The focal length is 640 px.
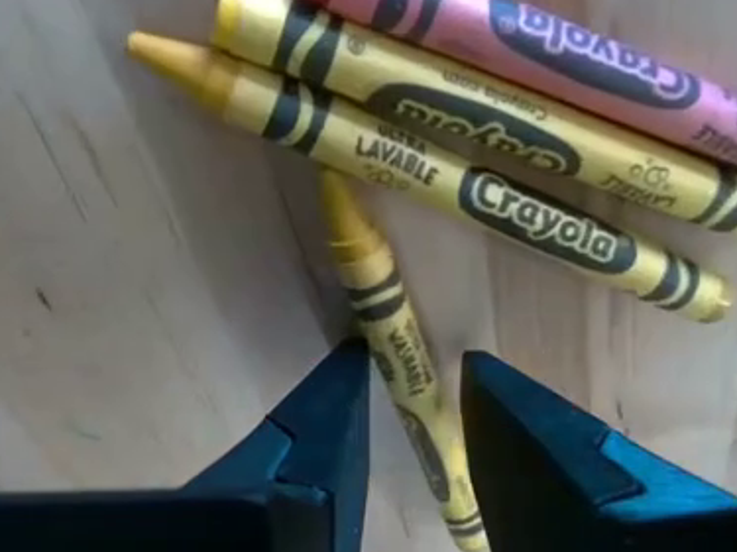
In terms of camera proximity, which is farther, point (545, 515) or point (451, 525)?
point (451, 525)

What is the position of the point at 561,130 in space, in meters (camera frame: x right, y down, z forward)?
(0.025, -0.019, 0.082)

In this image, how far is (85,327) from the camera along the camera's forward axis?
104 millimetres

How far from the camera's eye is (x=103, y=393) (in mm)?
112

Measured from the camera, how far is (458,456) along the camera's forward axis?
11.8 centimetres

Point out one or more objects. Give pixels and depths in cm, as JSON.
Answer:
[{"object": "pink crayon", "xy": [612, 71], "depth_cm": 8.0}, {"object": "shorter yellow crayon", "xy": [392, 327], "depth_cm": 10.1}]

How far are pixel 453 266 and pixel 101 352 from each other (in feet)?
0.197

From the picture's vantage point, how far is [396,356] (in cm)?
10.4

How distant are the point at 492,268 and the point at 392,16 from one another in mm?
43

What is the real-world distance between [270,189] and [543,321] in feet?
0.164

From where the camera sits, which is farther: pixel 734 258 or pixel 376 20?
pixel 734 258

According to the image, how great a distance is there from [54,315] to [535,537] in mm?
79

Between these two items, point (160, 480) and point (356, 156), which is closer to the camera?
point (356, 156)

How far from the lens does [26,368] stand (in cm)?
10.8

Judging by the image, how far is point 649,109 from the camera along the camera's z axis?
0.082 meters

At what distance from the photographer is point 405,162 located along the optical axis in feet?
0.279

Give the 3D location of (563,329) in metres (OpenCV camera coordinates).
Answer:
(0.033, 0.009, 0.108)

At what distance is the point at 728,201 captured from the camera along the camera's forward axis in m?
0.090
